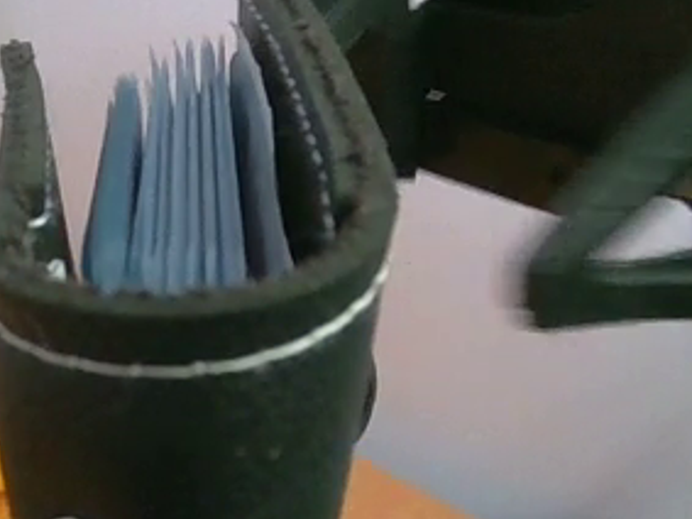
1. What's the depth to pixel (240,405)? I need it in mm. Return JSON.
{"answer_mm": 45}
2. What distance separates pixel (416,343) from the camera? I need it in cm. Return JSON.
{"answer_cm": 82.0}
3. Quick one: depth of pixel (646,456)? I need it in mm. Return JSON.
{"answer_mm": 791}
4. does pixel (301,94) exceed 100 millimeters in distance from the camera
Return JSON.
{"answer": false}
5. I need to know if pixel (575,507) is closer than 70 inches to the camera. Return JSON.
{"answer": true}
